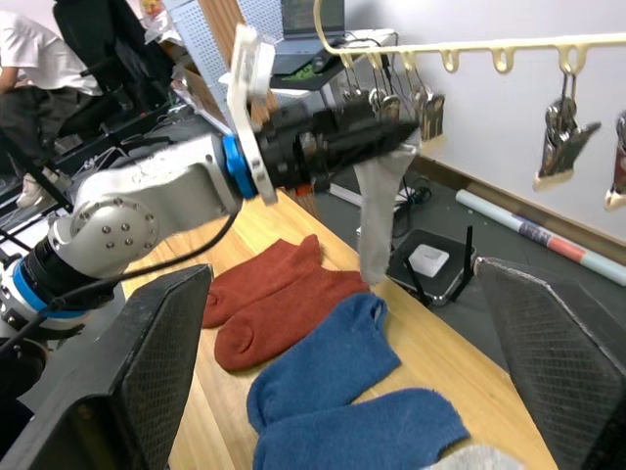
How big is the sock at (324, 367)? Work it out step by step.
Real size ≈ 15.4 cm
Opposite edges: (251, 423), (383, 324)
Size in the image = √((383 − 251)² + (423 − 324)²) = 165 px
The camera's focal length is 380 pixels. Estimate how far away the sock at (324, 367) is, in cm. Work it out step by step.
Distance = focal length × real size ÷ size in the image = 380 × 15.4 ÷ 165 = 35.5 cm
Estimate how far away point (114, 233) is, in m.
0.264
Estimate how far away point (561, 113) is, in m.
0.192
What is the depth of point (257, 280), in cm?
50.3
